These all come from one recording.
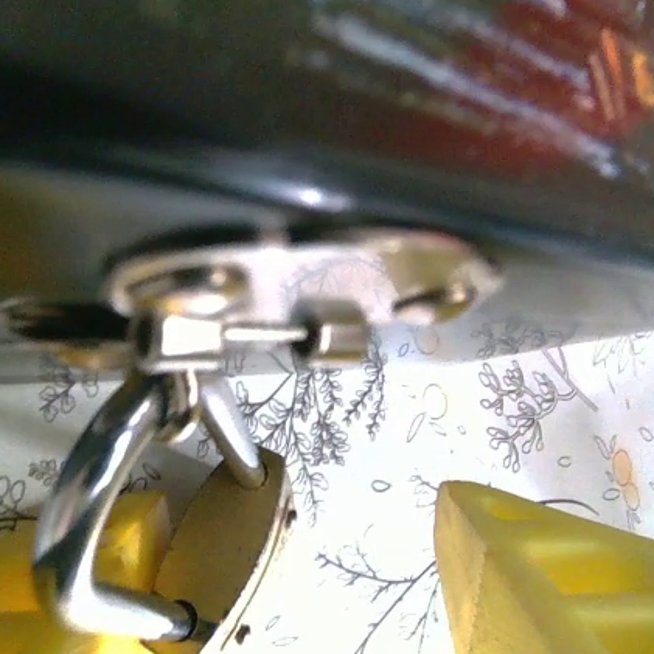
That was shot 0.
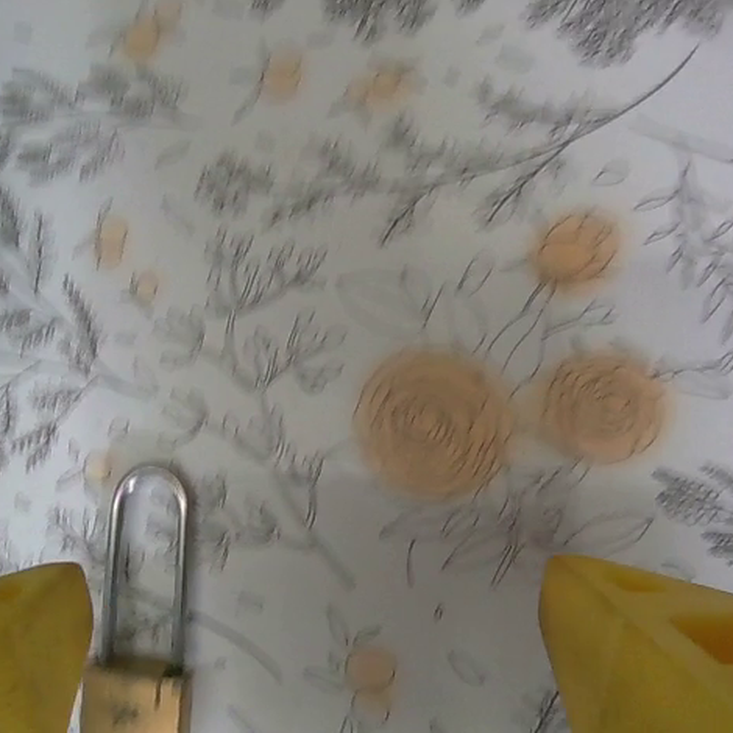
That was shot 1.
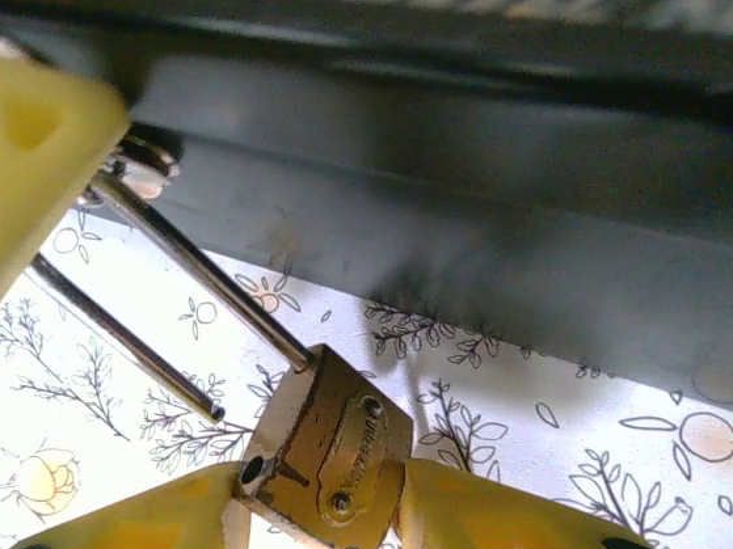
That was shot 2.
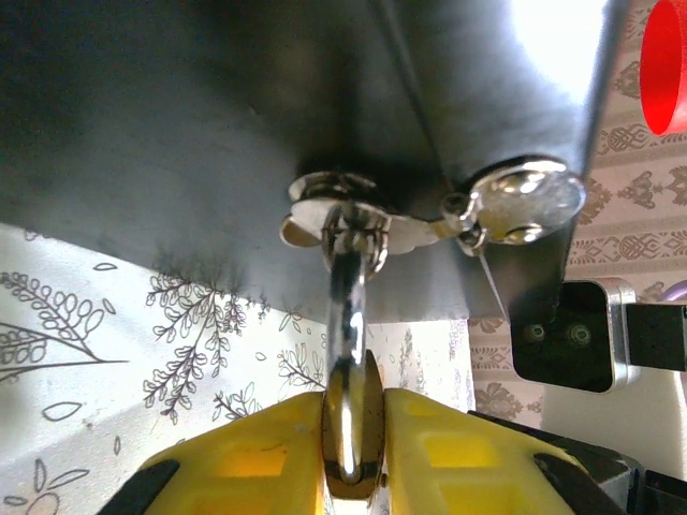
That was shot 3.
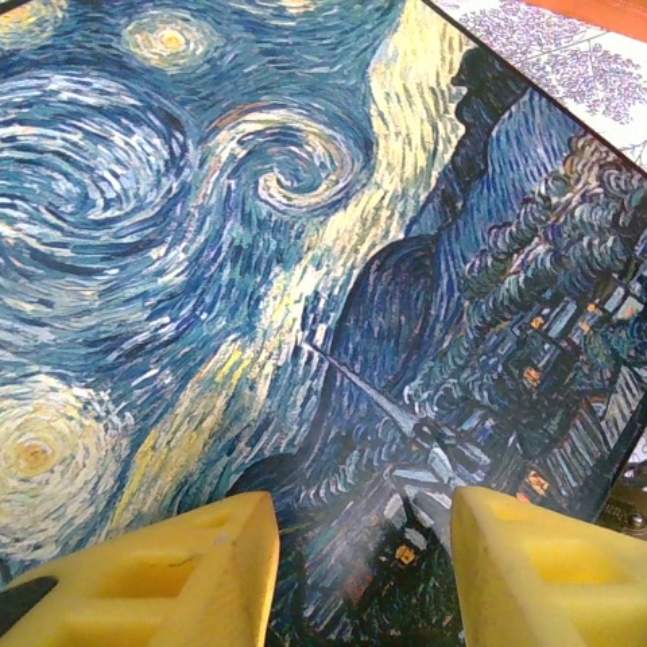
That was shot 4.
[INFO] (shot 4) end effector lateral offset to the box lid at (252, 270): left by 23 mm
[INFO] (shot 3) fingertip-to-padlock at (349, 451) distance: 21 mm
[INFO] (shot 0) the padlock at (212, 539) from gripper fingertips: 15 mm
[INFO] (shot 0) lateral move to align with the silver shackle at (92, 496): left by 19 mm
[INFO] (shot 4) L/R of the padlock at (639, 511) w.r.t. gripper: right
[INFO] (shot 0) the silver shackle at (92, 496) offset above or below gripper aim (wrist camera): up by 33 mm
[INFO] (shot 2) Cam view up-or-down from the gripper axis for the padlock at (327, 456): up
